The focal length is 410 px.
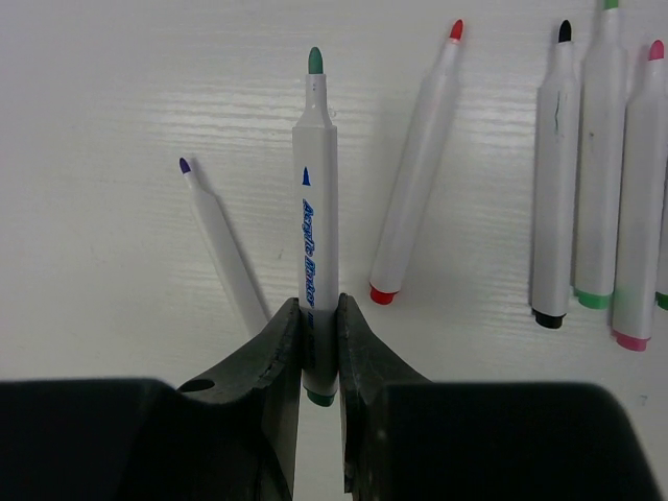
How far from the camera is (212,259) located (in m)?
0.19

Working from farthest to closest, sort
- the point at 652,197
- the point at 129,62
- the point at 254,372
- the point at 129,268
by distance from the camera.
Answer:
the point at 129,268 > the point at 129,62 > the point at 652,197 > the point at 254,372

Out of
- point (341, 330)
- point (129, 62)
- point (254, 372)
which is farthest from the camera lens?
point (129, 62)

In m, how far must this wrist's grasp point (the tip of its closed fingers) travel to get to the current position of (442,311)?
0.06

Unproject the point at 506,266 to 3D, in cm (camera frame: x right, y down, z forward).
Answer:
(7.0, 0.5, 16.9)

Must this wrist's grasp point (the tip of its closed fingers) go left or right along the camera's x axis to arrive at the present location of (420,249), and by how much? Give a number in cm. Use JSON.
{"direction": "right", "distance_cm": 4.1}

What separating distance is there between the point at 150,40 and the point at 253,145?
0.06 metres

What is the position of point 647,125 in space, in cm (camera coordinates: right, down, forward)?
(10.9, -4.5, 14.2)

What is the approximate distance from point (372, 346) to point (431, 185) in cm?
9.1

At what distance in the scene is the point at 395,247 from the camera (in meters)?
0.17

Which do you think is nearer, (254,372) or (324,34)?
(254,372)

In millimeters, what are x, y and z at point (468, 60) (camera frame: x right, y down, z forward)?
(49, -72, 153)

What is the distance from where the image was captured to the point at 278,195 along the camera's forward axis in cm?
18.1

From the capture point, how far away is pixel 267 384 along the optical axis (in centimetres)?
7.3

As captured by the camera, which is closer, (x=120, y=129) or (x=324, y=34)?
(x=324, y=34)

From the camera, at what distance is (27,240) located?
214 millimetres

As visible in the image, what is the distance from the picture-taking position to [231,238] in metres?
0.19

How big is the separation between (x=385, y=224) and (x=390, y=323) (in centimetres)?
4.5

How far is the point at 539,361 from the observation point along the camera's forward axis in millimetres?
176

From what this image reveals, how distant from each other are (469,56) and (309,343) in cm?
11.9

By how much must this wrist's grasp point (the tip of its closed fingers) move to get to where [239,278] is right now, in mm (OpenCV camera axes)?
(-40, -8, 43)

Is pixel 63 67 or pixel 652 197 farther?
pixel 63 67

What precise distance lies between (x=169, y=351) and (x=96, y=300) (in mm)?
47

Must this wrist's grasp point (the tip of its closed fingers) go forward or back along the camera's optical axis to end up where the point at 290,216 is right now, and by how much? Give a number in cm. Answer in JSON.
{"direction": "forward", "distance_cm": 3.3}

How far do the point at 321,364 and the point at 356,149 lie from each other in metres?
0.09

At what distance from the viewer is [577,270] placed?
0.16m

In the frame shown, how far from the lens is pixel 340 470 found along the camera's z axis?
0.21 m
